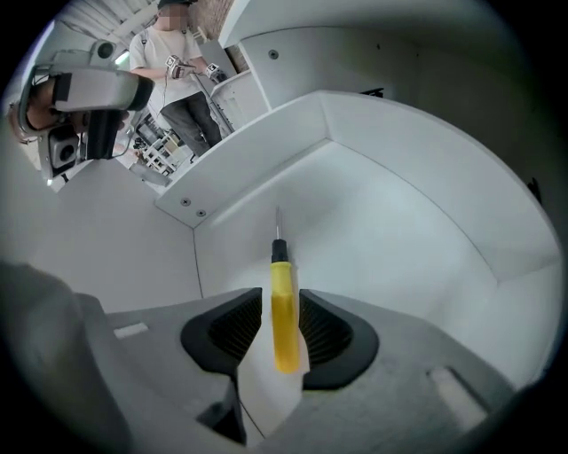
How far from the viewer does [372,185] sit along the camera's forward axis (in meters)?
0.145

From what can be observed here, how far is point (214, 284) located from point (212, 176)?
0.507 ft

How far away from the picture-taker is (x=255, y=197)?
0.203 metres

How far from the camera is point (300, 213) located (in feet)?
0.540

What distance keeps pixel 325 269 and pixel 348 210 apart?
71mm

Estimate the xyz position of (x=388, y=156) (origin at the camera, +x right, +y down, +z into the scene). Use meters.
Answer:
(0.127, -0.082, 0.124)

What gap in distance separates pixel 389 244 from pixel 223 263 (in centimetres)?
19.7

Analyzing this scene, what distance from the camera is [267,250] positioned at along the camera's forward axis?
6.17 inches

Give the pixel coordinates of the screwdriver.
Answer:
[285, 328]

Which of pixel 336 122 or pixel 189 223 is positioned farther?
pixel 189 223

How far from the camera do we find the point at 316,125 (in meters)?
0.196

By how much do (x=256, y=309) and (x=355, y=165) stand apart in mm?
211

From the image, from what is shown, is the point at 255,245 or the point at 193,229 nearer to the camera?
the point at 255,245

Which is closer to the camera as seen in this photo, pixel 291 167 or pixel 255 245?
pixel 255 245

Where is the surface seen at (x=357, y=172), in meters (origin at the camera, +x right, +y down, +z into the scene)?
(0.103, -0.073, 0.161)

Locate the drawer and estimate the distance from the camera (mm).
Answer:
(400,176), 124 mm

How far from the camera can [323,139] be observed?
214 mm

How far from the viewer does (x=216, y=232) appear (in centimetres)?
19.7

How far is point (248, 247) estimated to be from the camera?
167mm
